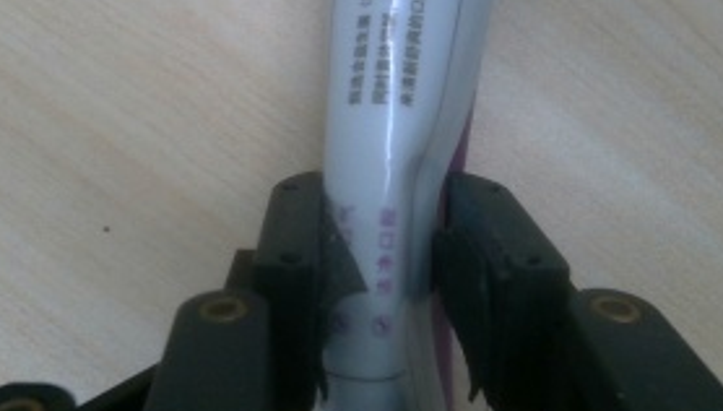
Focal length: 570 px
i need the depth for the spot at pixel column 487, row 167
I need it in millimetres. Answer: Approximately 128 millimetres.
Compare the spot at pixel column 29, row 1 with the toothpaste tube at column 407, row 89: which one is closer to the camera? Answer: The toothpaste tube at column 407, row 89 is closer.
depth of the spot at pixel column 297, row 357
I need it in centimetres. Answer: Looks like 7.4 centimetres.
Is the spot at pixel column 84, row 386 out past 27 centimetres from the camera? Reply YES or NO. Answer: NO
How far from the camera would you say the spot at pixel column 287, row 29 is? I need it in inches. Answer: Close to 4.9 inches.
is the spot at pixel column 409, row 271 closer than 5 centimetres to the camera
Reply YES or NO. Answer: NO
